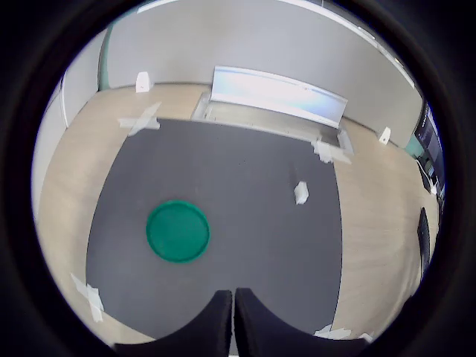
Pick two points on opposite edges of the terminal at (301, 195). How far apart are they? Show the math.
True size ≈ 3.2 cm
Edges: (301, 181), (301, 204)
Apparent size = 204 − 181 = 23 px
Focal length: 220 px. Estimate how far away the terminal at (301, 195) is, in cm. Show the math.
Distance = focal length × true size ÷ apparent size = 220 × 3.2 ÷ 23 = 30.6 cm
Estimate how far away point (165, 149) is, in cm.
32.5
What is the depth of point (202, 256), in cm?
24.6
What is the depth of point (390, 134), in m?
0.42
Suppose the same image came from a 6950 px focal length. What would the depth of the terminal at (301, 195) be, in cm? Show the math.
Distance = focal length × true size ÷ apparent size = 6950 × 3.2 ÷ 23 = 967.0 cm
